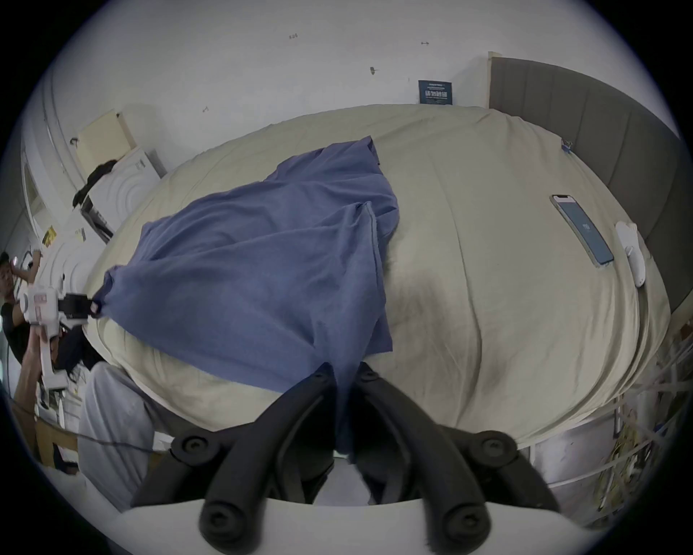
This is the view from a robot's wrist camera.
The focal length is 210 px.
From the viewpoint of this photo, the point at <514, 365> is 11.9 cm away.
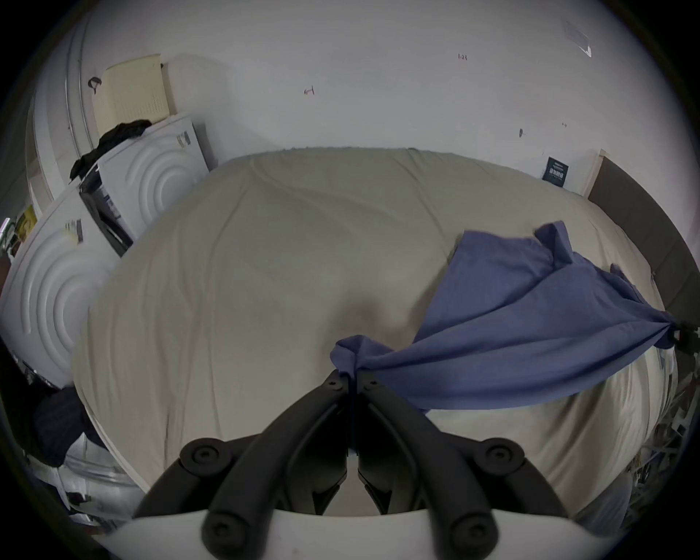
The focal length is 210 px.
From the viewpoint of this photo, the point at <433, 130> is 69.8 cm away.
